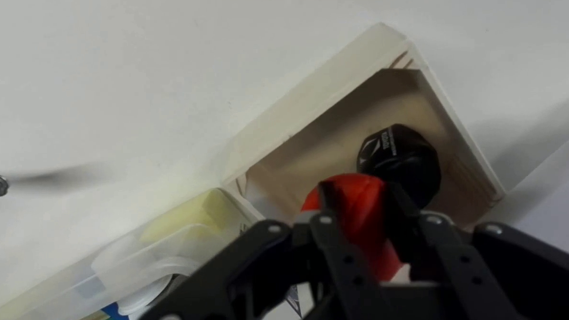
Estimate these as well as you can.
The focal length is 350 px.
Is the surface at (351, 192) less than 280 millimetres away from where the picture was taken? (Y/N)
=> Y.
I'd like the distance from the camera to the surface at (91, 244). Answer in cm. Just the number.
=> 31.1
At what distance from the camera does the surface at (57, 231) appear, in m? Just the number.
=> 0.304
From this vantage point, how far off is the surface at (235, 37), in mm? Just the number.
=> 228
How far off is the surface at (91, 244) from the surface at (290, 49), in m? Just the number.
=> 0.241
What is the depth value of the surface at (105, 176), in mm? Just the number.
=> 278
